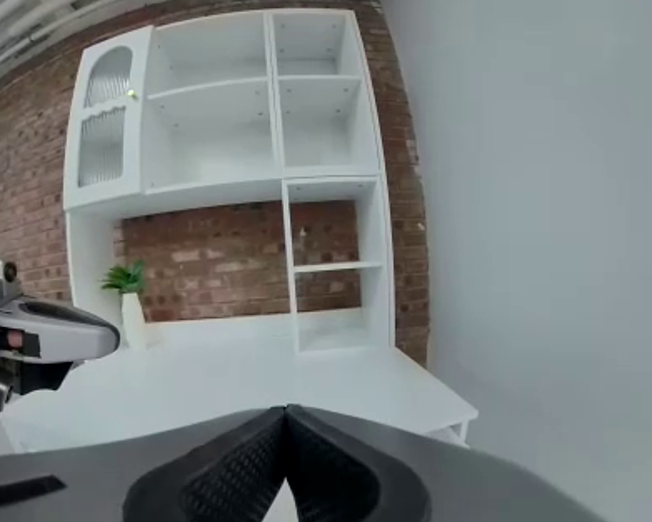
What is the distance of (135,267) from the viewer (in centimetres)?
73.3

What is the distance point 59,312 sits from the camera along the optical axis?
0.493ft

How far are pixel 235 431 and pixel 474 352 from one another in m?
0.95

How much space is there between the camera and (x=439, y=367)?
1.00 m

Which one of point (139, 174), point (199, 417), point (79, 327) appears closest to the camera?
point (79, 327)

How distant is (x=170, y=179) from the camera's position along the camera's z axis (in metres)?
0.81

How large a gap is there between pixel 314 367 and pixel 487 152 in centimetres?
81.0

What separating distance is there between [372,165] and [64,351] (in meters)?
0.78

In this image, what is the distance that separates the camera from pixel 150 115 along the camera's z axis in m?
0.65

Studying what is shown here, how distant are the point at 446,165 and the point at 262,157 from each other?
69.2cm

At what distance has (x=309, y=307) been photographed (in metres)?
1.01

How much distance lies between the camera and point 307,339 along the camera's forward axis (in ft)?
2.67

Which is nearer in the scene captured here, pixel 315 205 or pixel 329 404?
pixel 329 404

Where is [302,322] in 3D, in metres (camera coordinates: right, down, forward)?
(-0.086, 0.235, 0.937)

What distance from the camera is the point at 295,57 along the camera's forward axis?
36.43 inches

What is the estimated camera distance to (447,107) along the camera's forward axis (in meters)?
0.85

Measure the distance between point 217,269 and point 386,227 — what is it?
0.66 meters

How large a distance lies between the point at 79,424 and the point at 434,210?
4.276 ft

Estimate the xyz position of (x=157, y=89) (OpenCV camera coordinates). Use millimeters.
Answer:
(-568, -632, 686)

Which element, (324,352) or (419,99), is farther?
(419,99)

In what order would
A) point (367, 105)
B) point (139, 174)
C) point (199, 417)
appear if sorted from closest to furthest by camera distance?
point (199, 417) < point (139, 174) < point (367, 105)

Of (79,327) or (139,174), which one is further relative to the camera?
(139,174)

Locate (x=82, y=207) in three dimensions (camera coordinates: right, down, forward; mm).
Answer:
(-766, -193, 580)
